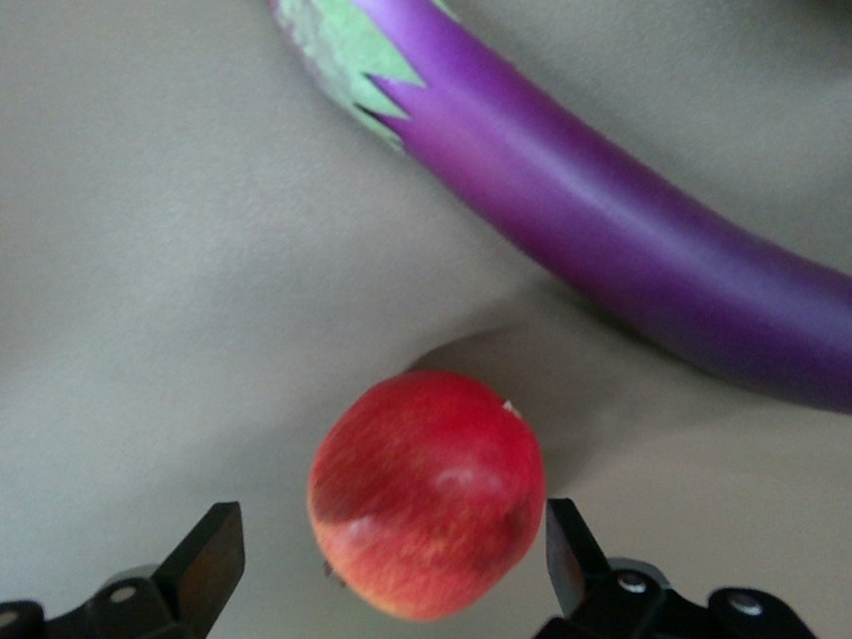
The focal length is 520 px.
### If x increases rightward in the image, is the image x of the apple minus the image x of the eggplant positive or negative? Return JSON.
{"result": "negative"}

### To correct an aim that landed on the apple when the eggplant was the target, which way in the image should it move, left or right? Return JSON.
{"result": "right"}

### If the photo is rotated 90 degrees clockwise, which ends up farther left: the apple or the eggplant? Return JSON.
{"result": "the apple"}

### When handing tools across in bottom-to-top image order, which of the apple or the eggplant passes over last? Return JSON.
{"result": "the eggplant"}

